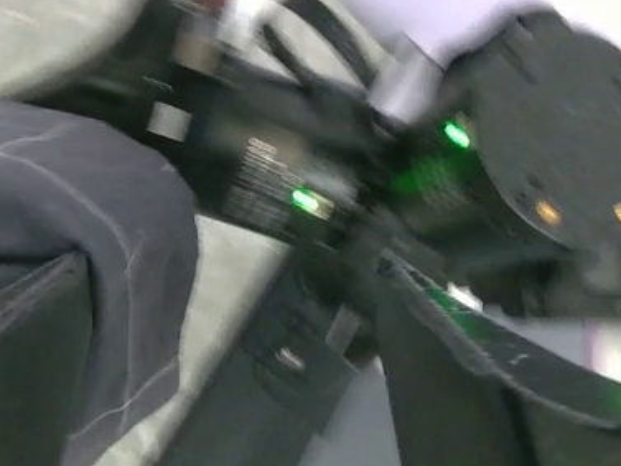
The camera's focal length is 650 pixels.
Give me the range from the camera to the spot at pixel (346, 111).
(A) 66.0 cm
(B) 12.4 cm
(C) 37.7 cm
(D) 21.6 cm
D

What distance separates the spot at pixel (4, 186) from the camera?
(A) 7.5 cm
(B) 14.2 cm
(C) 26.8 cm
B

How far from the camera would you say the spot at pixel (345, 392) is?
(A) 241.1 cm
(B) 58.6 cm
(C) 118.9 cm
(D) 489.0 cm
B

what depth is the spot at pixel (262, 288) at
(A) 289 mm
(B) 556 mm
B

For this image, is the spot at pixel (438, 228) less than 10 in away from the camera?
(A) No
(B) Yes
B

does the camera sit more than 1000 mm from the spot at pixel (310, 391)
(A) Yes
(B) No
B

